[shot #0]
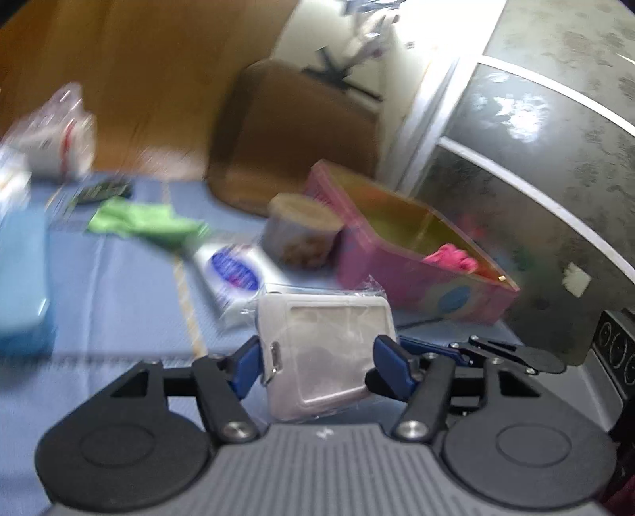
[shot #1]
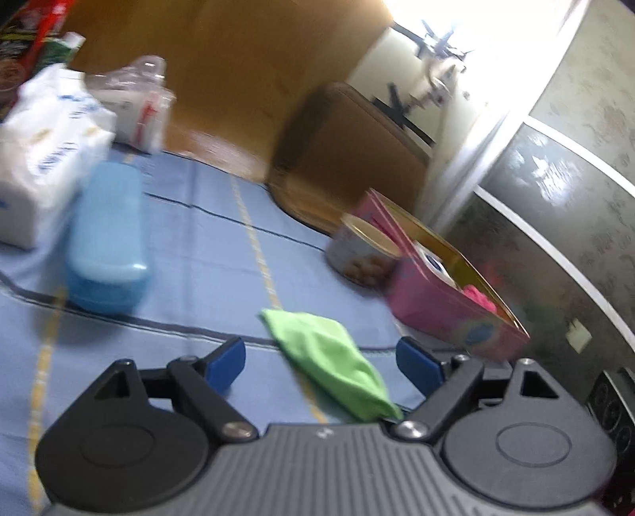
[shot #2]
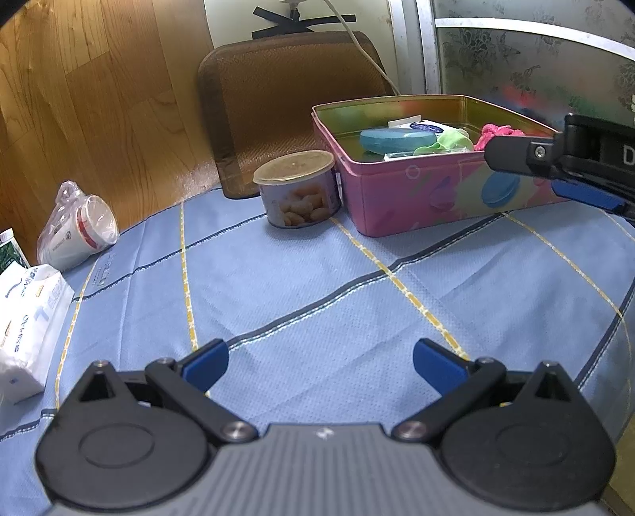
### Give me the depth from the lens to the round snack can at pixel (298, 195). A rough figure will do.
It's 26 centimeters away.

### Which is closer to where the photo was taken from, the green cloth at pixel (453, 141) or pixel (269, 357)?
The nearer one is pixel (269, 357).

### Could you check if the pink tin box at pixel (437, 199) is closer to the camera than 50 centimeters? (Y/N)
Y

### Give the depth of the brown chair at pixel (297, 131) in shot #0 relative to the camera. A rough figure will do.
The camera is 50 centimeters from the brown chair at pixel (297, 131) in shot #0.

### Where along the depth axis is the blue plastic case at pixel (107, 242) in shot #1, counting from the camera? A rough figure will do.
12 centimeters.

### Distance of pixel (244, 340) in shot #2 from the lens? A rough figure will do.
About 19 centimeters from the camera.

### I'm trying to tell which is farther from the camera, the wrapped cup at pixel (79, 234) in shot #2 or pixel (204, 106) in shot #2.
Pixel (204, 106) in shot #2.

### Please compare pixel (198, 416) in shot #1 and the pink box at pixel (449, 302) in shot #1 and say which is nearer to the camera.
Pretty sure it's pixel (198, 416) in shot #1.

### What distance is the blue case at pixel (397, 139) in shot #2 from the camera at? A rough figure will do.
Roughly 31 centimeters from the viewpoint.

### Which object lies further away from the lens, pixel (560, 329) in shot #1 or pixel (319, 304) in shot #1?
It's pixel (560, 329) in shot #1.

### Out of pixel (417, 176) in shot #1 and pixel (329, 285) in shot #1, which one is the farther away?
Pixel (417, 176) in shot #1 is farther.

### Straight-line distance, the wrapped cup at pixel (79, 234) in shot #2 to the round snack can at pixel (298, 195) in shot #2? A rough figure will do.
That's roughly 34 centimeters.

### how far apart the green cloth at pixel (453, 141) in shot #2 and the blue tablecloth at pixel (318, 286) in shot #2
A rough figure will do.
About 27 centimeters.

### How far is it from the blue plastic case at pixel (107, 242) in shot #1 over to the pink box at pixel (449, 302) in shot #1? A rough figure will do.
The distance is about 33 centimeters.

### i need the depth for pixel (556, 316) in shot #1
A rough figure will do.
That's 51 centimeters.

